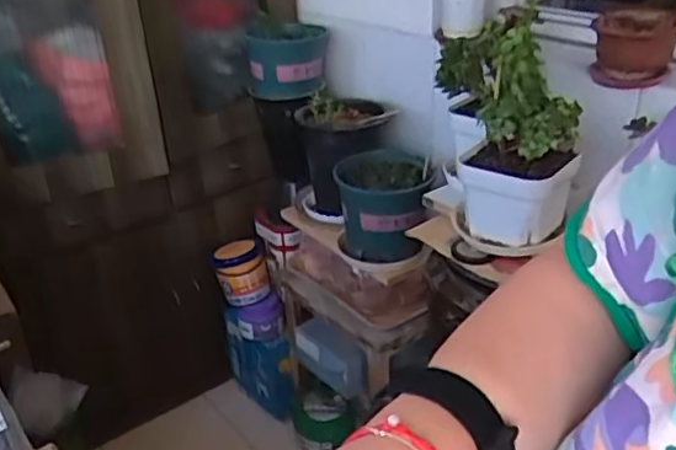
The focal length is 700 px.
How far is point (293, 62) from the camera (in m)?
1.54
